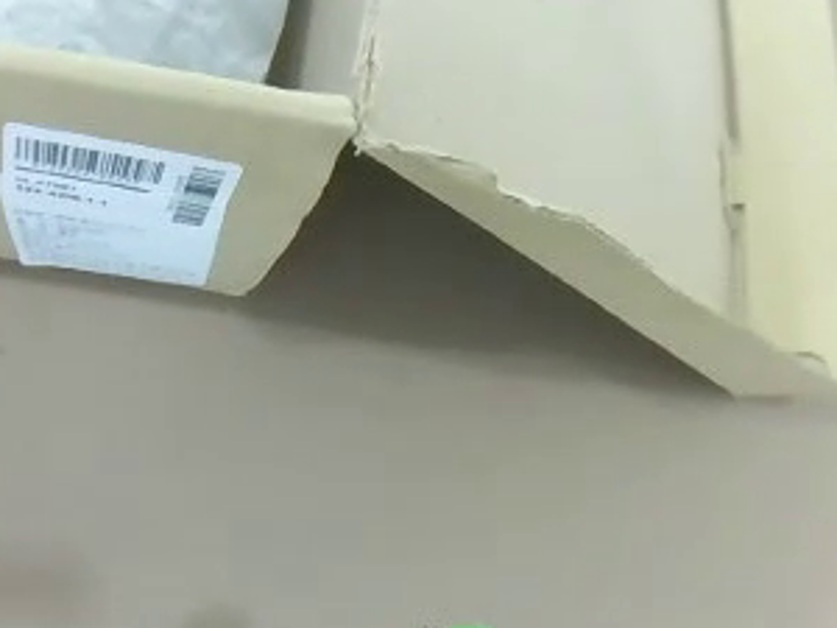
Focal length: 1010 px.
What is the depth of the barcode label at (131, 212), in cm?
23.4
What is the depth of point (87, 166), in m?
0.20
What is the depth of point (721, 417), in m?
0.33
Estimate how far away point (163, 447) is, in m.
0.29
